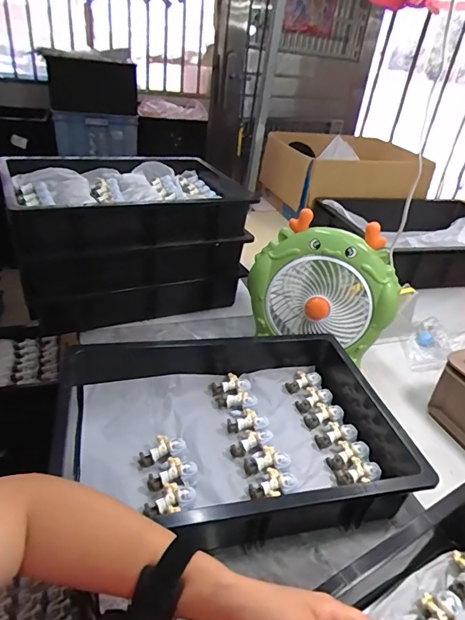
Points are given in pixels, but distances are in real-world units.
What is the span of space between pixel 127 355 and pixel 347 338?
387mm

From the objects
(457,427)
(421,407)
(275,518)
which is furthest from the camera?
(421,407)

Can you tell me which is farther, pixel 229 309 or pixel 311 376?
pixel 229 309

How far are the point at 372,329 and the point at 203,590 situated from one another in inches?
20.75

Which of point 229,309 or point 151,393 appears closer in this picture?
point 151,393

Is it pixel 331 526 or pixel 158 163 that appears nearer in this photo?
pixel 331 526

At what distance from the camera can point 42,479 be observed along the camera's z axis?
15.43 inches

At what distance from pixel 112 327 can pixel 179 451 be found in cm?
41.5

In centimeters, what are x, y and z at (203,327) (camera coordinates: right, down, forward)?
(-6.6, 4.0, 94.5)

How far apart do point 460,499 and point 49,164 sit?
3.813 ft

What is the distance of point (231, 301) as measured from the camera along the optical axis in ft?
3.362

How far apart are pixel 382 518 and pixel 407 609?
0.347 feet

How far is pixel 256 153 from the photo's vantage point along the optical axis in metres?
2.169

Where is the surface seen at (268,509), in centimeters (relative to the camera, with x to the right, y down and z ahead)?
(3.8, 21.2, 45.2)

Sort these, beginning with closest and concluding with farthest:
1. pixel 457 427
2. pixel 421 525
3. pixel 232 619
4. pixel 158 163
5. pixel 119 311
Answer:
pixel 232 619, pixel 421 525, pixel 457 427, pixel 119 311, pixel 158 163

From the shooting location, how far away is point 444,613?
0.444 meters

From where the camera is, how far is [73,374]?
676 millimetres

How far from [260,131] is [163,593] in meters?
2.052

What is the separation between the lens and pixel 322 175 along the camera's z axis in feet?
5.223

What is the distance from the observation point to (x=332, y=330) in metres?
0.773

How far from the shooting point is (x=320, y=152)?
225.0 cm

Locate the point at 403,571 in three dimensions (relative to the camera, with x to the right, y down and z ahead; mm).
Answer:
(198, 303, 493)

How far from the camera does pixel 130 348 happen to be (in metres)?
0.693
